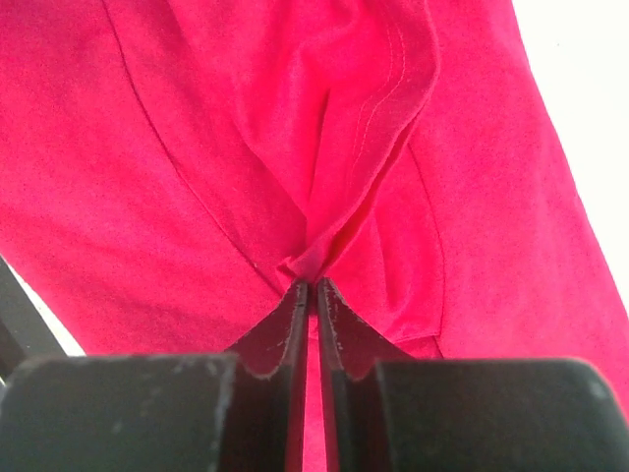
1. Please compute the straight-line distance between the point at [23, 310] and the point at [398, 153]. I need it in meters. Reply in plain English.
Straight-line distance, the point at [23, 310] to the point at [398, 153]: 0.177 metres.
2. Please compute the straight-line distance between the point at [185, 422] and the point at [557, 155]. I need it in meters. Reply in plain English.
Straight-line distance, the point at [185, 422] to the point at [557, 155]: 0.201 metres.
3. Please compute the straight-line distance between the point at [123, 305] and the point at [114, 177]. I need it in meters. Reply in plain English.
Straight-line distance, the point at [123, 305] to the point at [114, 177]: 0.051 metres.
